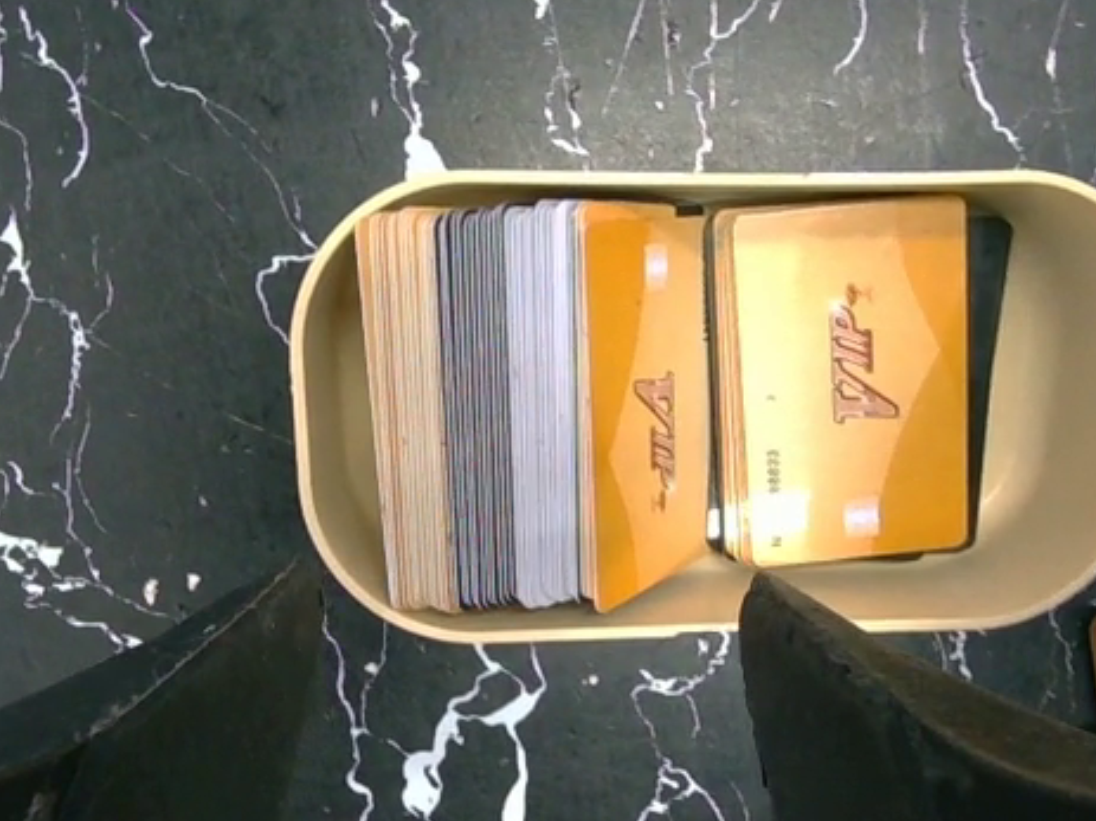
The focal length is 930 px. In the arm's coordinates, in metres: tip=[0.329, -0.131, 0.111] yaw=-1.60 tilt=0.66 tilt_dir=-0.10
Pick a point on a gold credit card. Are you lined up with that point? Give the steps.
Gold credit card: pixel (850, 289)
Spot straight below the gripper: (516, 504)
Offset right in the image ~ 0.079 m
Offset up in the image ~ 0.045 m
Image right, in the arm's axes = (cos(yaw), sin(yaw)) = (cos(-1.60), sin(-1.60)) = (-0.029, -1.000)
Image up, in the arm's axes = (-sin(yaw), cos(yaw)) = (1.000, -0.029)
Move = offset right * image right + offset up * image up = 0.079 * (-0.029, -1.000) + 0.045 * (1.000, -0.029) = (0.043, -0.080) m
New position = tip + move = (0.329, -0.131) + (0.043, -0.080) = (0.372, -0.211) m
Length of the move = sqrt(0.043**2 + (-0.080)**2) = 0.091 m
Lined up (within 0.02 m)? 0.091 >= 0.02, so no
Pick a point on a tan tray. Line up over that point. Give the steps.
Tan tray: pixel (1082, 344)
Spot straight below the gripper: (516, 504)
Offset right in the image ~ 0.137 m
Offset up in the image ~ 0.033 m
Image right, in the arm's axes = (cos(yaw), sin(yaw)) = (cos(-1.60), sin(-1.60)) = (-0.029, -1.000)
Image up, in the arm's axes = (-sin(yaw), cos(yaw)) = (1.000, -0.029)
Move = offset right * image right + offset up * image up = 0.137 * (-0.029, -1.000) + 0.033 * (1.000, -0.029) = (0.029, -0.138) m
New position = tip + move = (0.329, -0.131) + (0.029, -0.138) = (0.358, -0.269) m
Length of the move = sqrt(0.029**2 + (-0.138)**2) = 0.141 m
Already lined up (within 0.02 m)? 0.141 >= 0.02, so no
